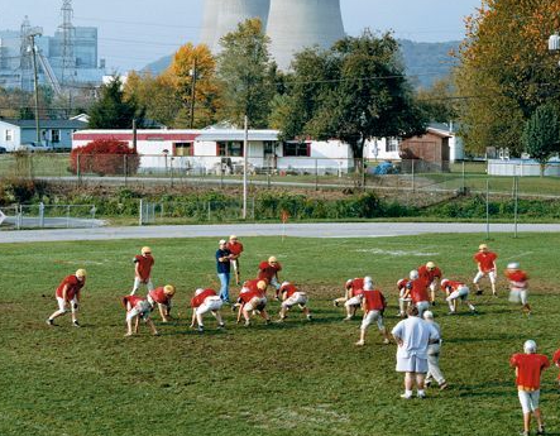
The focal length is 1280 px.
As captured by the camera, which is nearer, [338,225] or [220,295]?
[220,295]

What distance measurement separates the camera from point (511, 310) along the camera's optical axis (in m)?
29.6

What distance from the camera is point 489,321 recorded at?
92.3ft

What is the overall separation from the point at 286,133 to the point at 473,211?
20.7 m

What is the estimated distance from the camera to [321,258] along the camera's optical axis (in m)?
39.9

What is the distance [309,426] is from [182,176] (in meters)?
55.3

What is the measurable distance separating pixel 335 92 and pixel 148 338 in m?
44.0

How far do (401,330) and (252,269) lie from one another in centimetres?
1674

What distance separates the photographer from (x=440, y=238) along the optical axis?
4788 cm

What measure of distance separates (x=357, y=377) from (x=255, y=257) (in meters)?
18.2

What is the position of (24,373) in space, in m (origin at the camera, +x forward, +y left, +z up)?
(22.08, 4.42, -2.69)

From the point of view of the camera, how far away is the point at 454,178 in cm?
7542

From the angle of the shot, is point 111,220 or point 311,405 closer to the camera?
point 311,405

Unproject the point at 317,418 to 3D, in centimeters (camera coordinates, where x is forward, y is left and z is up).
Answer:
(1941, -57, -302)

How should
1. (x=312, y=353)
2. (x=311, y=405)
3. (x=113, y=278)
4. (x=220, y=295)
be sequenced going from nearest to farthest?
(x=311, y=405) → (x=312, y=353) → (x=220, y=295) → (x=113, y=278)

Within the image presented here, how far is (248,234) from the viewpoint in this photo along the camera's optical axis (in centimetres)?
4860

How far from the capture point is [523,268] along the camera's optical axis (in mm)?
38028

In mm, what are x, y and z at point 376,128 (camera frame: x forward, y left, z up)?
(68592, -5138, 4811)

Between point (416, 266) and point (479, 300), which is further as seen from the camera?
point (416, 266)

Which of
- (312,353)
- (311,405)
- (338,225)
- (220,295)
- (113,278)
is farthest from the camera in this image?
(338,225)

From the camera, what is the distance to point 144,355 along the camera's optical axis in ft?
78.6

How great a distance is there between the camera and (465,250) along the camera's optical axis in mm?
43112

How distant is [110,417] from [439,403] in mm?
5272
